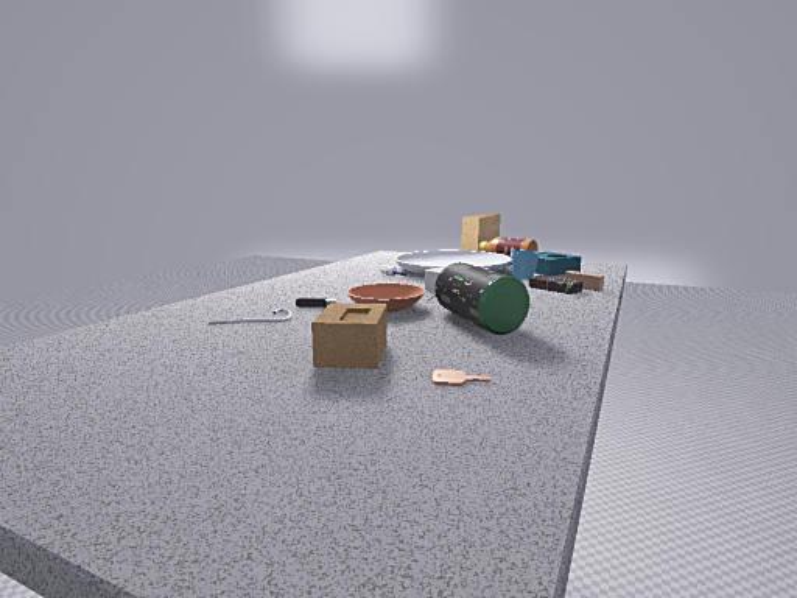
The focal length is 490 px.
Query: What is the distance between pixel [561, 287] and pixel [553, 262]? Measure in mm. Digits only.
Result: 151
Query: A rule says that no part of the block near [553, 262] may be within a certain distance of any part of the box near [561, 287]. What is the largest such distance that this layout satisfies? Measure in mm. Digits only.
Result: 85
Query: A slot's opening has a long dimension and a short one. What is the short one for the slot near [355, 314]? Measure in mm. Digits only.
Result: 24
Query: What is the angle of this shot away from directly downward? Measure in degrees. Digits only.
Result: 77
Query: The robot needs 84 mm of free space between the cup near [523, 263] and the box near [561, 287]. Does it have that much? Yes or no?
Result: No
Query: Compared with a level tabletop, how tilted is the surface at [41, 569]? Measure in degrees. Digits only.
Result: 90
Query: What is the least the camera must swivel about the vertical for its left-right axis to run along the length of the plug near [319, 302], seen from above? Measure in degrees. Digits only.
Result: 3
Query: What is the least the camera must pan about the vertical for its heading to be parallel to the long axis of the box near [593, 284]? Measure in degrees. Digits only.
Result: 39
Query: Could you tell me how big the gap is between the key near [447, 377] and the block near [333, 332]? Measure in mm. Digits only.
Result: 53
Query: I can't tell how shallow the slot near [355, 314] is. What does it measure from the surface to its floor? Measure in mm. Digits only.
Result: 6
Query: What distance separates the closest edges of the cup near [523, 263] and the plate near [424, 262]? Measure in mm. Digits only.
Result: 11
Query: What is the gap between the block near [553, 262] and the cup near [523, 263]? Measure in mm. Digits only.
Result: 28
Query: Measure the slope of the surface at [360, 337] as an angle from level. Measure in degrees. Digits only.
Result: 90
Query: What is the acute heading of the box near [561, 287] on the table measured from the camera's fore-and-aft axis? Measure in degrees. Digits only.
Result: 41
